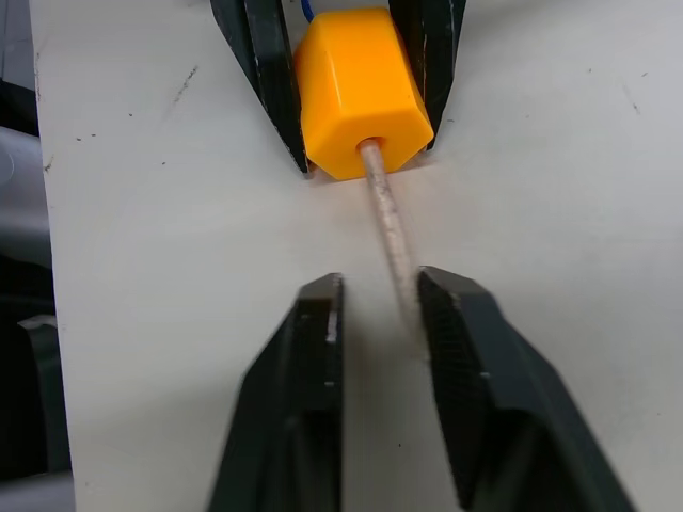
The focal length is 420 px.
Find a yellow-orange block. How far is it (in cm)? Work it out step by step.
Position in the image: (359, 93)
Endpoints: (301, 102), (413, 82)
Apparent size = sqrt((413 - 301)^2 + (102 - 82)^2) = 114 px
Real size ≈ 2.7 cm
Distance = focal length * real size / apparent size = 420 * 2.7 / 114 = 9.9 cm
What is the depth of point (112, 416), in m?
0.093
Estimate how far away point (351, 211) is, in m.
0.113
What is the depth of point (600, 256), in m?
0.108
